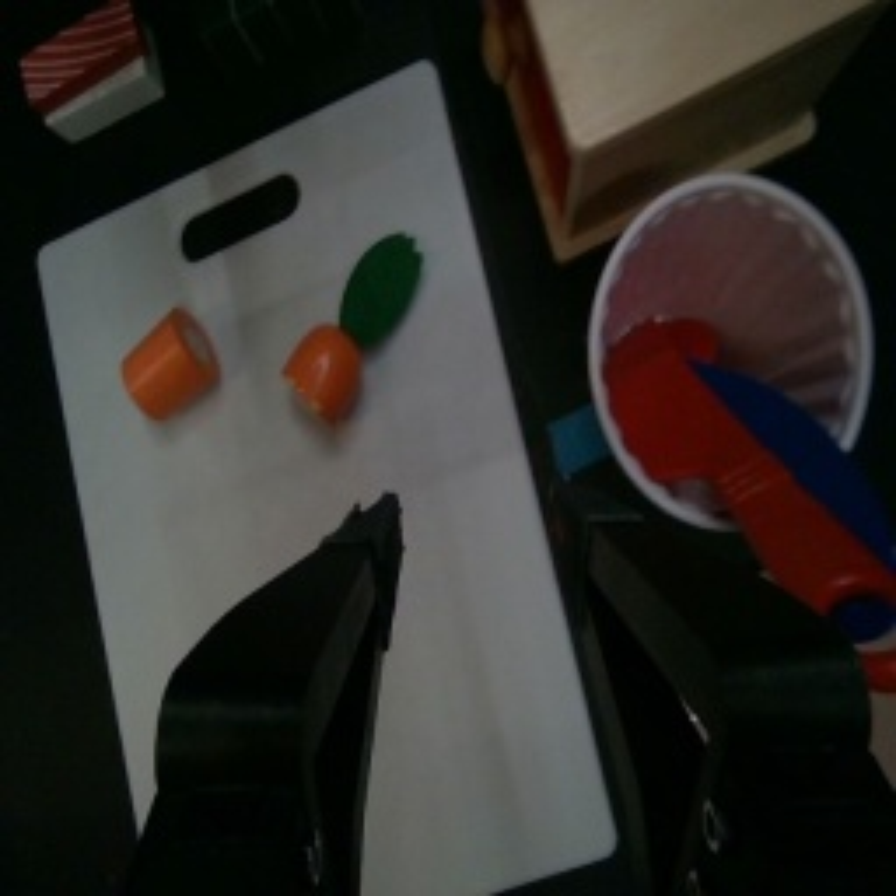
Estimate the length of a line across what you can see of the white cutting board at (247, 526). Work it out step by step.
Real size ≈ 28.5 cm
Edge pixels: (93, 563), (522, 462)
Size in the image = √((522 - 93)² + (563 - 462)²) = 441 px
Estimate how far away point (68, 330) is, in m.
0.382
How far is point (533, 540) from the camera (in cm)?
32.3
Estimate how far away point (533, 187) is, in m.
0.347
